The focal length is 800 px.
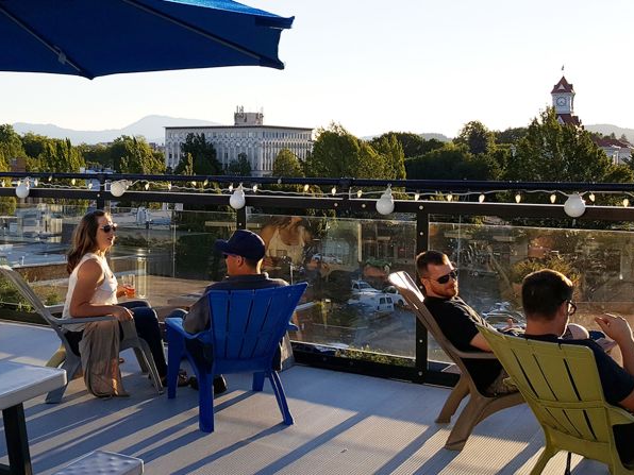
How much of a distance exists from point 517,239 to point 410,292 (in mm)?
1065

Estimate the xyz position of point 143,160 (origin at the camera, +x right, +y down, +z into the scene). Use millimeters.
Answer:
(-12509, -5508, 57715)

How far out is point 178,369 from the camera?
15.2 feet

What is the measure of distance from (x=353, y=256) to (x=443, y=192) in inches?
50.8

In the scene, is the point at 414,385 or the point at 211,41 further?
the point at 414,385

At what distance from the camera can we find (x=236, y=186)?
6.11m

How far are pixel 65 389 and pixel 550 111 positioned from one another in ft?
132

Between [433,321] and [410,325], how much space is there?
1205mm

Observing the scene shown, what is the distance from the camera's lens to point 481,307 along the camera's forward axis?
4.92m

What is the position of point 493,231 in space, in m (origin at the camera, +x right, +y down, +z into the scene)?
(1.07, -0.04, 4.86)

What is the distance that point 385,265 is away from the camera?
17.1 feet

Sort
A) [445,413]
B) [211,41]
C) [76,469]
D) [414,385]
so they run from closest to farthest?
[76,469]
[211,41]
[445,413]
[414,385]

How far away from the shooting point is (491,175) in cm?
6774

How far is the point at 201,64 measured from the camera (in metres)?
3.18

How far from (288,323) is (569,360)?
6.16 ft

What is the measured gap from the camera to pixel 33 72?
3.84 metres

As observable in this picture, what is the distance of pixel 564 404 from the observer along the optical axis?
9.47ft

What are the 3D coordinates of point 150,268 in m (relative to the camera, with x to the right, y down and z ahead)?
(-1.29, 0.24, 6.21)

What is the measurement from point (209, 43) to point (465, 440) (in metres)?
2.19

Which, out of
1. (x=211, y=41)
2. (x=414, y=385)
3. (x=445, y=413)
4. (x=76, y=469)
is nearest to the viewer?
(x=76, y=469)

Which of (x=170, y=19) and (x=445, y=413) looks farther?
(x=445, y=413)

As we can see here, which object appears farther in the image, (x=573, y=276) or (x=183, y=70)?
(x=573, y=276)

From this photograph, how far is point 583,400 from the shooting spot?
9.23 feet
